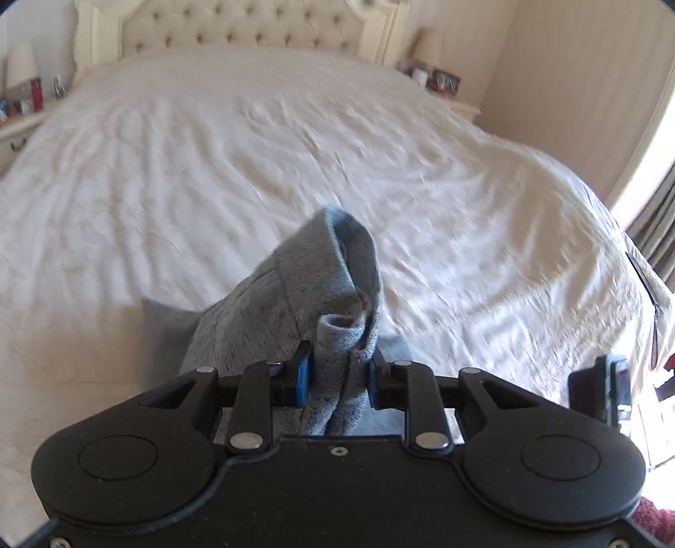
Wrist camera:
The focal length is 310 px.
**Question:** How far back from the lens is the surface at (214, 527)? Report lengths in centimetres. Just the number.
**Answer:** 3.6

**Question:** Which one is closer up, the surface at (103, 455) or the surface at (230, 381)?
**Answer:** surface at (103, 455)

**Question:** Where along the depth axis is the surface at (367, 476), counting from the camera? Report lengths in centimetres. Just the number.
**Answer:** 5.2

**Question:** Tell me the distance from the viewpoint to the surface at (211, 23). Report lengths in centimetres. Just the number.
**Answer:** 77.6

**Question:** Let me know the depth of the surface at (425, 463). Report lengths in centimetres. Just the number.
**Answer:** 5.5

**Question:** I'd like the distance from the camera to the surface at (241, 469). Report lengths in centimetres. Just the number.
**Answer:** 5.1

